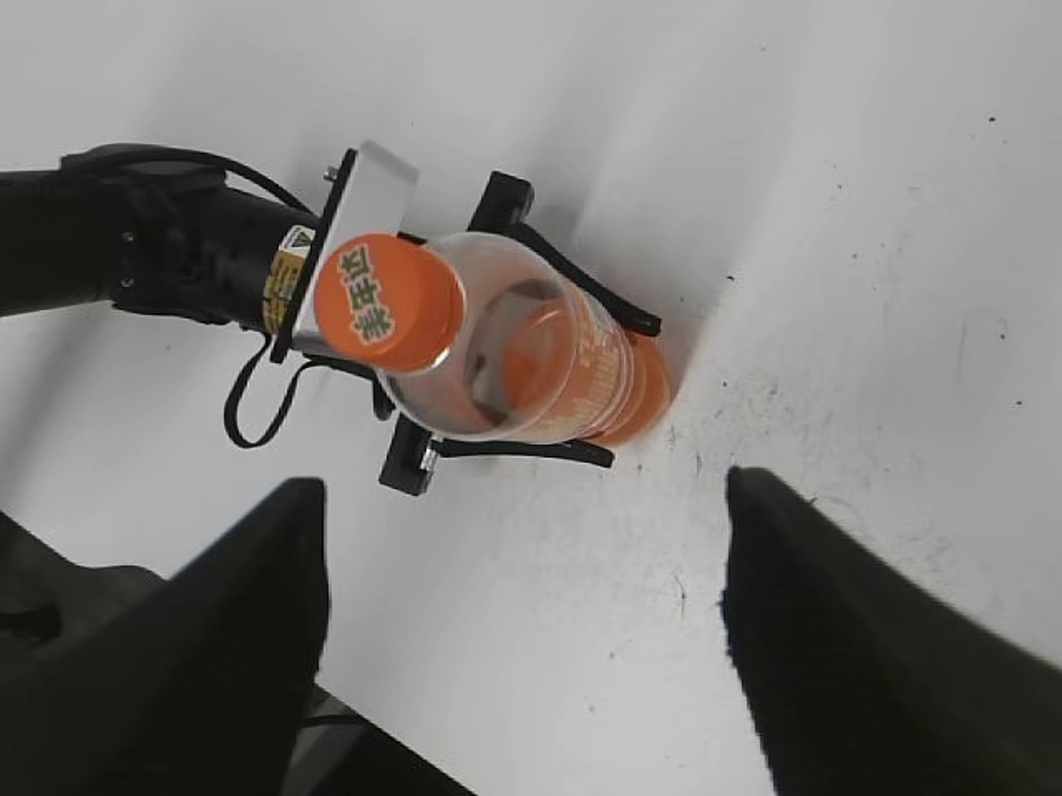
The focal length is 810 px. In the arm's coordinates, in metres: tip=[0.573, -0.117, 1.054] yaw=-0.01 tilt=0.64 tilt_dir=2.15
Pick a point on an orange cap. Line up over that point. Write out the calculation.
Orange cap: pixel (389, 299)
Where the gripper would land: (743, 470)
Gap right in the image ≈ -0.048 m
Gap up in the image ≈ 0.046 m
Image right, in the arm's axes = (cos(yaw), sin(yaw)) = (cos(-0.01), sin(-0.01)) = (1.000, -0.010)
Image up, in the arm's axes = (-sin(yaw), cos(yaw)) = (0.010, 1.000)
Move = gap right × image right + gap up × image up = -0.048 × (1.000, -0.010) + 0.046 × (0.010, 1.000) = (-0.048, 0.046) m
New position = tip + move = (0.573, -0.117) + (-0.048, 0.046) = (0.525, -0.071) m
Length of the move = √((-0.048)² + 0.046²) = 0.066 m
Lined up before moving (within 0.02 m)? 0.066 ≥ 0.02, so no
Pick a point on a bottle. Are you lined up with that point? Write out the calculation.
Bottle: pixel (482, 340)
Where the gripper would land: (743, 470)
Gap right in the image ≈ -0.039 m
Gap up in the image ≈ 0.040 m
Image right, in the arm's axes = (cos(yaw), sin(yaw)) = (cos(-0.01), sin(-0.01)) = (1.000, -0.010)
Image up, in the arm's axes = (-sin(yaw), cos(yaw)) = (0.010, 1.000)
Move = gap right × image right + gap up × image up = -0.039 × (1.000, -0.010) + 0.040 × (0.010, 1.000) = (-0.039, 0.040) m
New position = tip + move = (0.573, -0.117) + (-0.039, 0.040) = (0.534, -0.077) m
Length of the move = √((-0.039)² + 0.040²) = 0.056 m
Lined up (within 0.02 m)? 0.056 ≥ 0.02, so no
